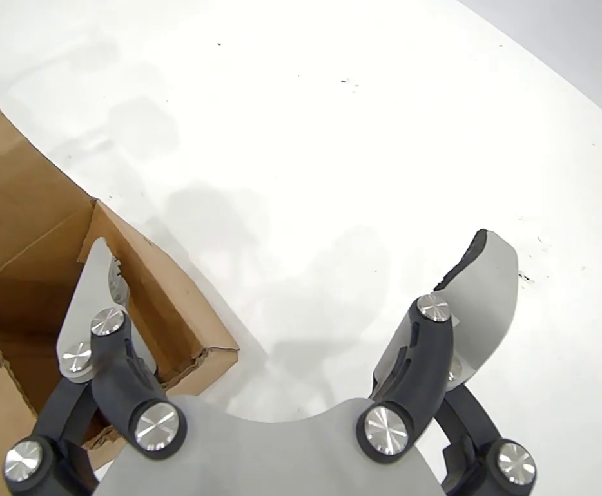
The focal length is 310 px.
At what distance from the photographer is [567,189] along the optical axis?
205 millimetres

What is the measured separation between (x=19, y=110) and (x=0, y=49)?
0.300 feet

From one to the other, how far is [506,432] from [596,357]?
0.07 metres

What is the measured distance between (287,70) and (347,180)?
0.351ft

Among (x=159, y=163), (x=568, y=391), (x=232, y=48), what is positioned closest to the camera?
(x=568, y=391)

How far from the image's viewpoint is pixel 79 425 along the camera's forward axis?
7.7 centimetres

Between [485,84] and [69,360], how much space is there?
29.0 centimetres

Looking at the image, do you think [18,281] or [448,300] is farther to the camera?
[18,281]

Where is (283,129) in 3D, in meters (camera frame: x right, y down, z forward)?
(-0.016, -0.083, 0.222)

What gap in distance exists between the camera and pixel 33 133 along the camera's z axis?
0.748 ft

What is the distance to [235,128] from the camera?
22.3cm

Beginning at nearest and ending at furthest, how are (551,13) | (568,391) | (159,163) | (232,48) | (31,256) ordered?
(31,256)
(568,391)
(159,163)
(232,48)
(551,13)

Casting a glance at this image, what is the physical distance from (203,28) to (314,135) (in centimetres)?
14.9

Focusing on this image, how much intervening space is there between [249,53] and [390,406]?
268 millimetres

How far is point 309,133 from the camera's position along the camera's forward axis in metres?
0.22

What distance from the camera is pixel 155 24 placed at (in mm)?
256

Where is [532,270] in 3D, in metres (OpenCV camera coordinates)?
(0.139, 0.016, 0.192)

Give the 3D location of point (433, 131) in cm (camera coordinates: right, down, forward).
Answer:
(9.2, -8.0, 21.9)

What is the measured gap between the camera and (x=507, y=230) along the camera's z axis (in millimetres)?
199

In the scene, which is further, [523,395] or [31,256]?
[523,395]

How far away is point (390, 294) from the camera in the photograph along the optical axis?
19.0 cm

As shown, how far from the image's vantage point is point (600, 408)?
171 mm

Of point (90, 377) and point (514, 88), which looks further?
point (514, 88)
